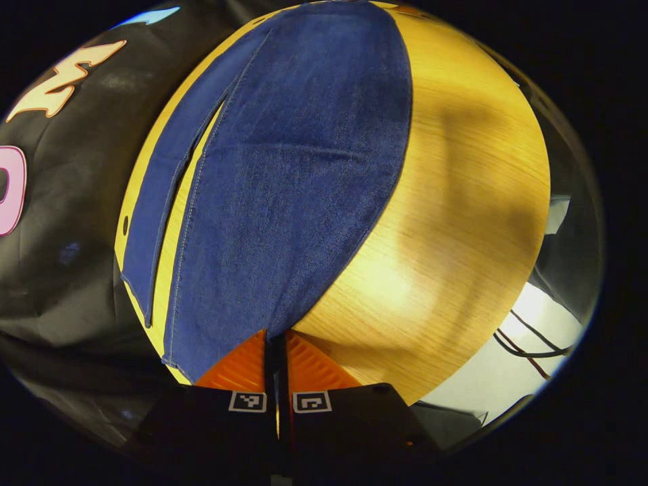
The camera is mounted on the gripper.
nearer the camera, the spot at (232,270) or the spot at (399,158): the spot at (399,158)
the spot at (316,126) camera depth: 13.1 centimetres
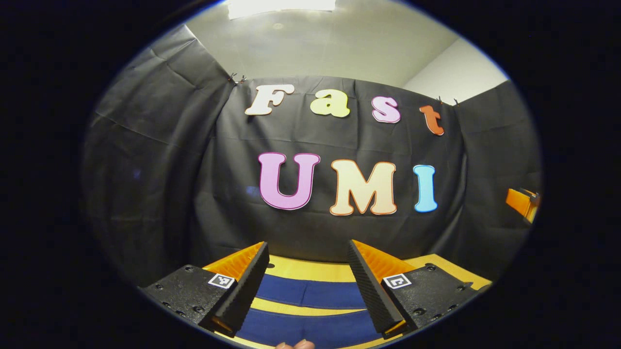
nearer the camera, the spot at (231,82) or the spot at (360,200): the spot at (360,200)
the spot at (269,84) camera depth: 83.6 centimetres
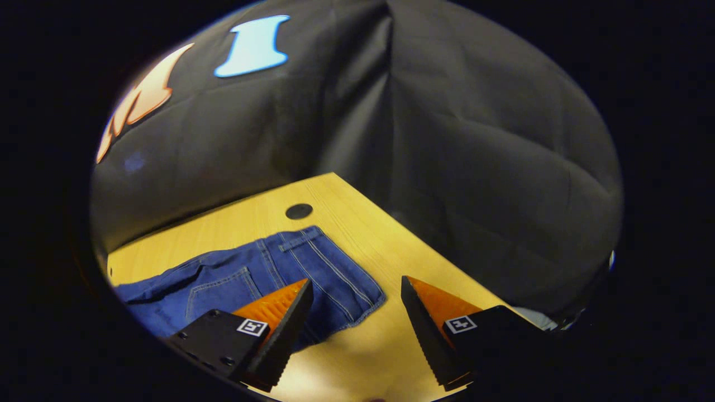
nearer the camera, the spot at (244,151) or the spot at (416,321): the spot at (416,321)
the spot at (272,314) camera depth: 7.8 centimetres
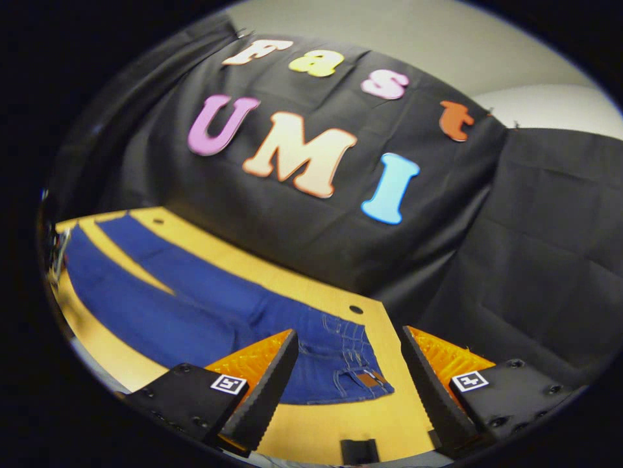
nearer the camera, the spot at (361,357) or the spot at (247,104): the spot at (361,357)
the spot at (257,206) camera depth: 72.8 centimetres
